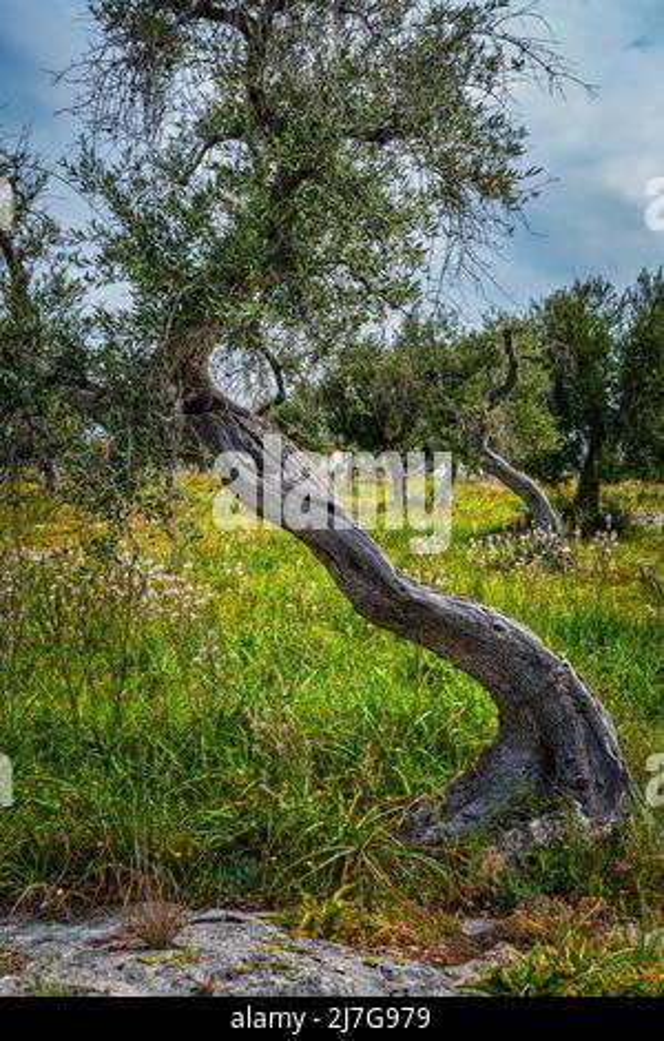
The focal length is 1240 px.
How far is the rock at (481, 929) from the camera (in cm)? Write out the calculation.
Edges: (460, 928), (498, 925)
Physical span: about 20.8 cm
Span in pixels = sqrt((498 - 460)^2 + (928 - 925)^2) = 38 px
Distance from the camera = focal length * physical span / span in pixels = 1240 * 20.8 / 38 = 678.7 cm
